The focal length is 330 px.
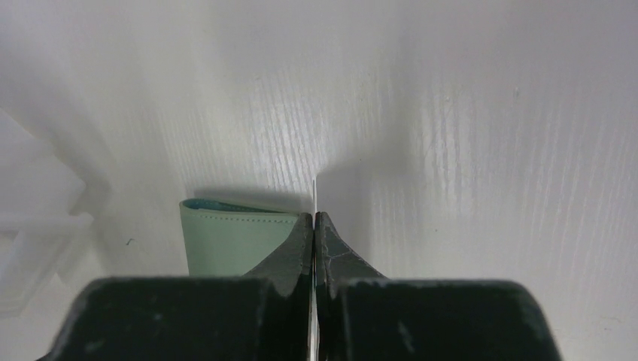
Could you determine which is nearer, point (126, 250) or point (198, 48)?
point (198, 48)

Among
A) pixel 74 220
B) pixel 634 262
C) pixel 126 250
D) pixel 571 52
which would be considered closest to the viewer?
pixel 571 52

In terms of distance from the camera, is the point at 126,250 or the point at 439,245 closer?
the point at 439,245

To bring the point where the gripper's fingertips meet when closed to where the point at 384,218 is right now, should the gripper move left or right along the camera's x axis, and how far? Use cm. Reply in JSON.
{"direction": "right", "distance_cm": 3.9}

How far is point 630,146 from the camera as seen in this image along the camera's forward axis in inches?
5.54

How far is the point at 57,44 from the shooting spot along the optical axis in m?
0.182

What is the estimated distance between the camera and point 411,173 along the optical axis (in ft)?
0.544

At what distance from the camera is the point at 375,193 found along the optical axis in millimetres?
174

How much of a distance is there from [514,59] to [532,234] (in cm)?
8.7

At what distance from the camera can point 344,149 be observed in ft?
0.554

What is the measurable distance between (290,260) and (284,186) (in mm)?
98

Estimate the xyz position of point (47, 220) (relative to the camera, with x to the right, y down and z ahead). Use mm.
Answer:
(-148, 21, 176)

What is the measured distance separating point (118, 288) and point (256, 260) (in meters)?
0.165

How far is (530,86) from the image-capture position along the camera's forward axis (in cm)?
14.1

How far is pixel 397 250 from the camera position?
0.184 metres

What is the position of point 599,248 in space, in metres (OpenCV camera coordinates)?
(0.139, 0.033, 0.159)

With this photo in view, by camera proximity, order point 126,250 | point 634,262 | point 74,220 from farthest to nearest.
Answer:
point 126,250 → point 74,220 → point 634,262

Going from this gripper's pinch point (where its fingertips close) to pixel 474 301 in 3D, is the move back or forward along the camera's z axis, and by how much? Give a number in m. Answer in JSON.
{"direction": "back", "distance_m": 0.117}

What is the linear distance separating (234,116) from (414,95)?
9.3 centimetres

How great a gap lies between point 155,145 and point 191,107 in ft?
0.119

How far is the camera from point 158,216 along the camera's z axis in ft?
0.695

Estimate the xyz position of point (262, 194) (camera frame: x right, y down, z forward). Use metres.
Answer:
(-0.032, 0.007, 0.189)

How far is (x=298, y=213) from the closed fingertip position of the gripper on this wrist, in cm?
4.0

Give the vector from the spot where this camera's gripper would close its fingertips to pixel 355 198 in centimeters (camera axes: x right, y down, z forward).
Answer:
(2.2, -0.8, 2.8)

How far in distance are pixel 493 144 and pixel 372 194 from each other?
6.3cm

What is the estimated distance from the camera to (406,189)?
0.557ft

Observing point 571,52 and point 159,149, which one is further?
point 159,149
